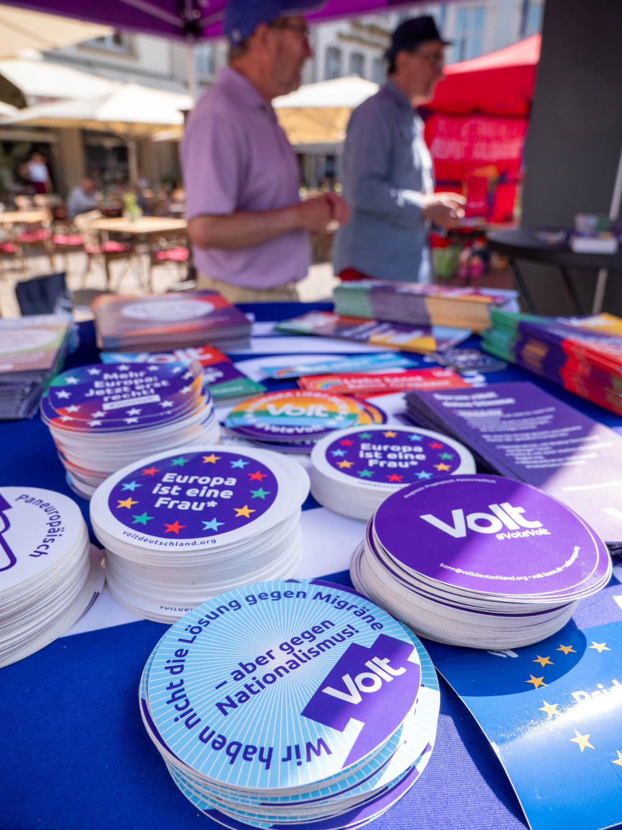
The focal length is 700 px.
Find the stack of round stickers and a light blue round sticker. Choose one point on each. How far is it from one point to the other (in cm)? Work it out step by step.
Stack of round stickers: at (480, 560), depth ≈ 27.2 cm
Light blue round sticker: at (282, 685), depth ≈ 25.2 cm
Gap in the image plane ≈ 8.6 cm
Depth gap = 27.2 - 25.2 = 2.0 cm
Straight-line distance = sqrt(gap in the image plane^2 + depth gap^2) = sqrt(8.6^2 + 2.0^2) = 8.8 cm
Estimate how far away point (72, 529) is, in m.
0.285
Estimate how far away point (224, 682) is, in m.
0.252
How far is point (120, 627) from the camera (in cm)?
28.1
